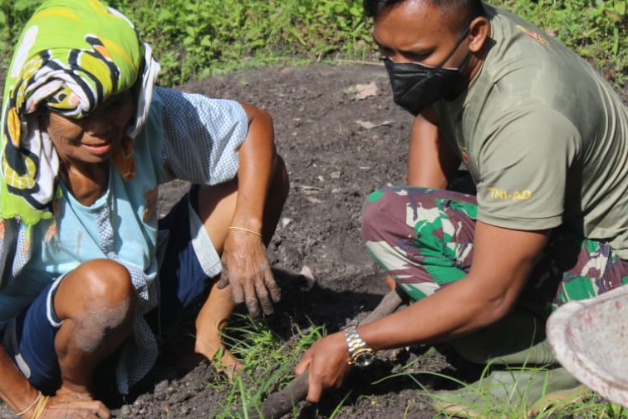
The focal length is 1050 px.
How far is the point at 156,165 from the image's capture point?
2.94 metres

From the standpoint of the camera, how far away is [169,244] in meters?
3.24

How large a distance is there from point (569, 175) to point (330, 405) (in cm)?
98

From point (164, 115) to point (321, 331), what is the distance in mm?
942

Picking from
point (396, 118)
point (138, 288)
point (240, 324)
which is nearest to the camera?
point (138, 288)

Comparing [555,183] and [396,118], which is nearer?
[555,183]

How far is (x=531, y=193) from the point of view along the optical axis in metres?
2.47

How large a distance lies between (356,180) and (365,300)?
77 cm

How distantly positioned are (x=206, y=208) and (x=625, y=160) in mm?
1207

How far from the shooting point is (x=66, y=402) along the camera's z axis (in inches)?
119

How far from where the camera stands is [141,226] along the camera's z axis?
9.64ft

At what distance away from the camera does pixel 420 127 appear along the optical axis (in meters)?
3.29

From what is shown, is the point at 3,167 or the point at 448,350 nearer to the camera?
the point at 3,167

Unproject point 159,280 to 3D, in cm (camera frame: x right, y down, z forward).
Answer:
(-48, 22, 323)

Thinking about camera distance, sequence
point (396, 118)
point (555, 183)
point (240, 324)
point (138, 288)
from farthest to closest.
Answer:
point (396, 118) → point (240, 324) → point (138, 288) → point (555, 183)

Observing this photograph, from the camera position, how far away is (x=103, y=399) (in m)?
3.22

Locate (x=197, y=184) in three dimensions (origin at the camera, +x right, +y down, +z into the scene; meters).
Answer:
(-0.35, -0.08, 3.18)

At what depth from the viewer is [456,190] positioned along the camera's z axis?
3.31m

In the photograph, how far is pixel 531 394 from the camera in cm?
295

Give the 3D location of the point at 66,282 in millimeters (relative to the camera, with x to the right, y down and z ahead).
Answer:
(-656, 192, 2762)

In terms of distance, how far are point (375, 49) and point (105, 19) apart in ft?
10.9

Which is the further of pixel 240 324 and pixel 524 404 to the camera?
pixel 240 324

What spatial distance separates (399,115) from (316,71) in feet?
2.43
